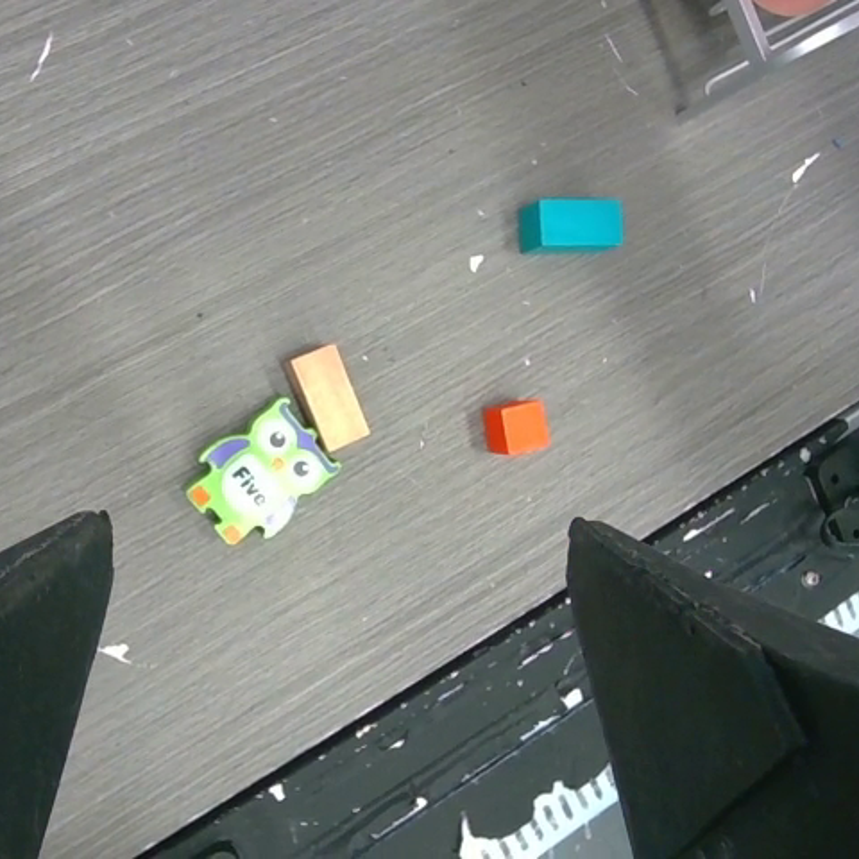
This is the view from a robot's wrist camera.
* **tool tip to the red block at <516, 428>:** 27.8 cm.
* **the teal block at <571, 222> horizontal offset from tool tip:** 12.2 cm right.
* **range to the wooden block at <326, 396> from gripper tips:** 23.9 cm.
